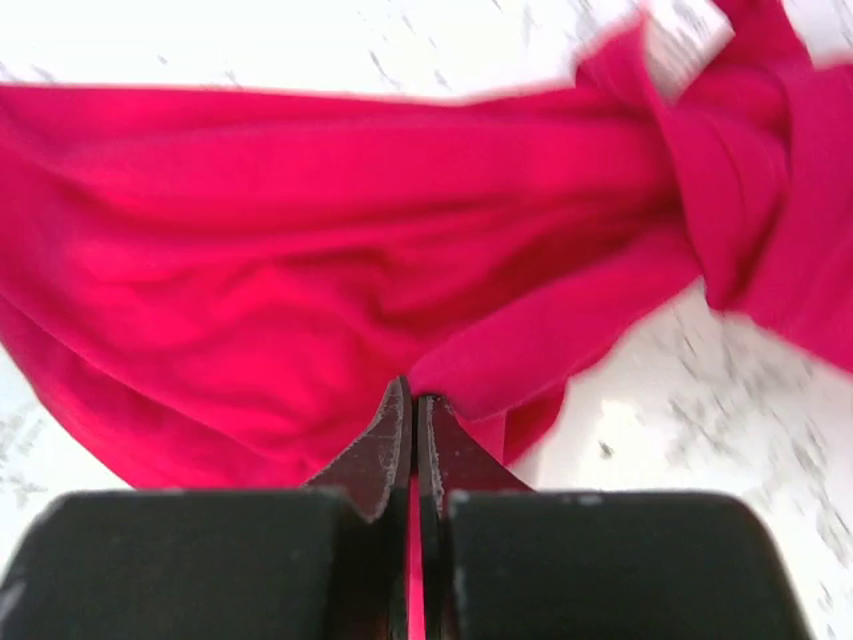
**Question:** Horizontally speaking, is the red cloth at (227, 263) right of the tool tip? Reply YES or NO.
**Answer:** NO.

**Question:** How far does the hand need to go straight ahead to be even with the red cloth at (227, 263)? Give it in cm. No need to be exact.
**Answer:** ~10 centimetres.

